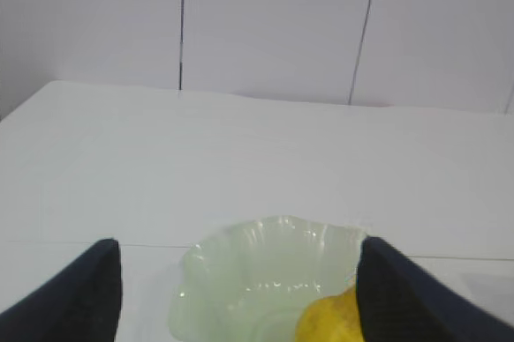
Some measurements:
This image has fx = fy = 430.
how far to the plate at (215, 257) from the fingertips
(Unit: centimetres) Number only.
24.7
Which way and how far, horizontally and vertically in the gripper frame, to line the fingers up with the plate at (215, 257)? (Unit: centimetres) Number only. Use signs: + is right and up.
(-1.7, -13.7)
